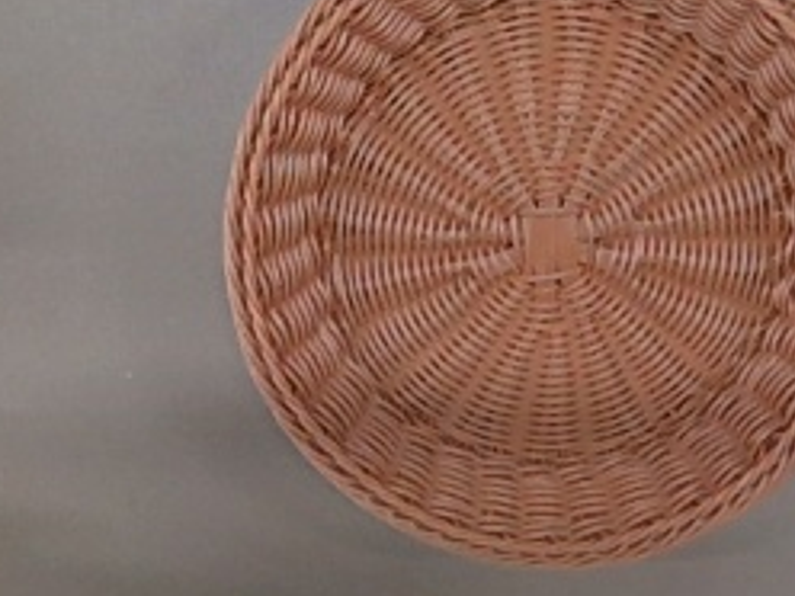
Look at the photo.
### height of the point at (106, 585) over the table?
Approximately 0.000 m.

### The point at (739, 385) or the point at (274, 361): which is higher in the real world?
The point at (274, 361).

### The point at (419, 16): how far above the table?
Approximately 0.028 m.

